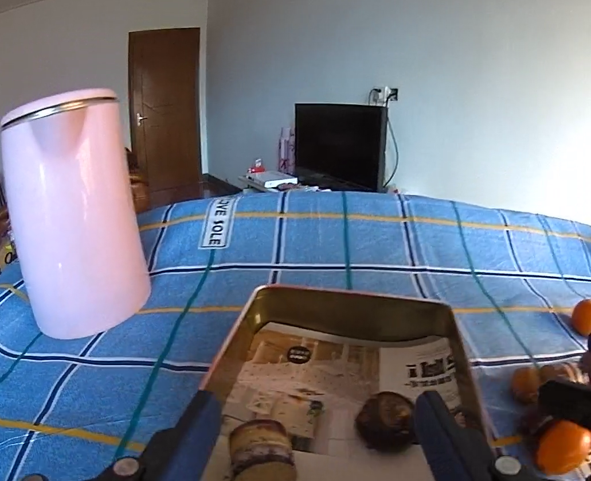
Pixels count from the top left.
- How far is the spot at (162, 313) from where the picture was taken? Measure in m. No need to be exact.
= 0.31
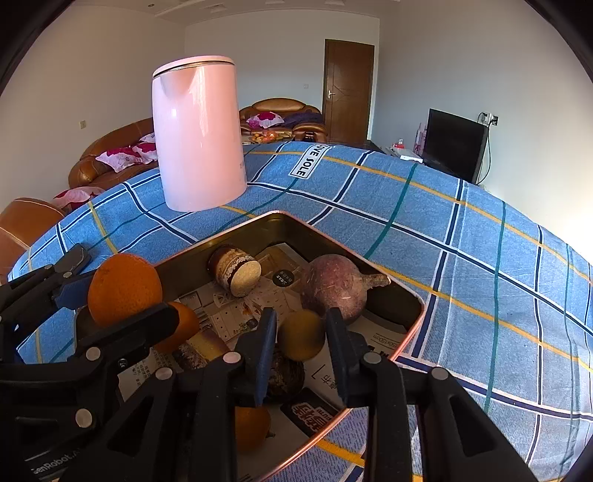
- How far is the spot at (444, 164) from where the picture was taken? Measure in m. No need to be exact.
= 1.39
